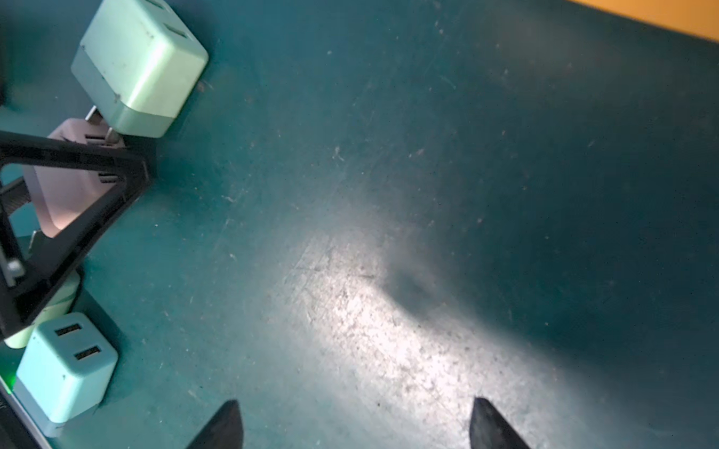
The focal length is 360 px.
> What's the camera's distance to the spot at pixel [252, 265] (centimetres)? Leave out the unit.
16
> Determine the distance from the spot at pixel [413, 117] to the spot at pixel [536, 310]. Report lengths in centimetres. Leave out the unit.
7
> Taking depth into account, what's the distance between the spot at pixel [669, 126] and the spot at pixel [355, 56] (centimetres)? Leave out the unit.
10
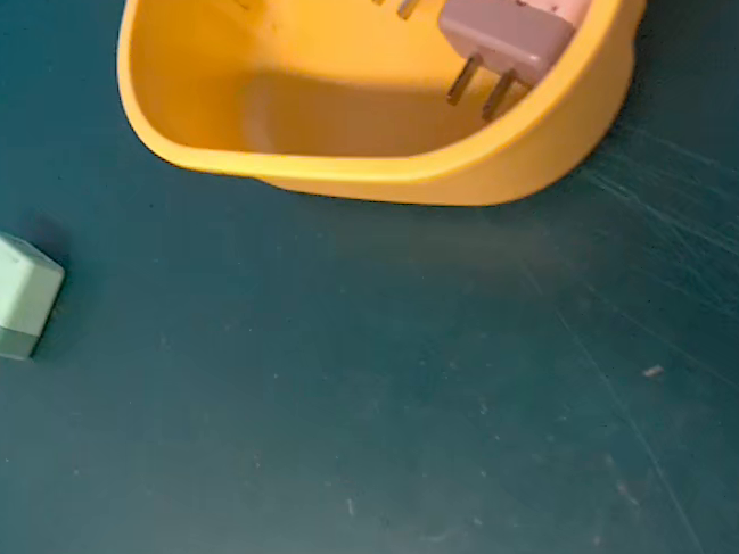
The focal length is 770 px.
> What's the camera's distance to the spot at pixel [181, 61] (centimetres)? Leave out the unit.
28
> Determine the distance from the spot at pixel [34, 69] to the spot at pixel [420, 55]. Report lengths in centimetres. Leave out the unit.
23
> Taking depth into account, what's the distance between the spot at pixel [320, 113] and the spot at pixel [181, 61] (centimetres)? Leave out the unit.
6
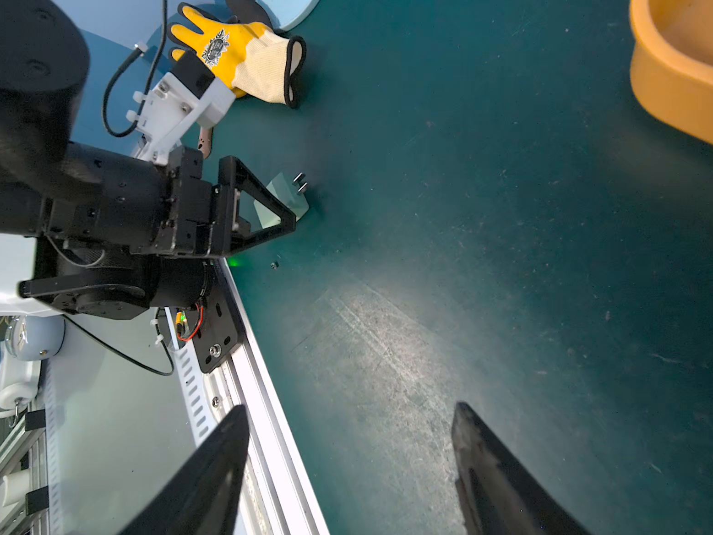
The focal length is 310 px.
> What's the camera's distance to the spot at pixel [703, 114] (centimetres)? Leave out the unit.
16
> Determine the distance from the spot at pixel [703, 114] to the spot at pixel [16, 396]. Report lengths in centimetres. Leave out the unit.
90
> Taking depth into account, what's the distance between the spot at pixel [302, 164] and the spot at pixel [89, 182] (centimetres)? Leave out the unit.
19
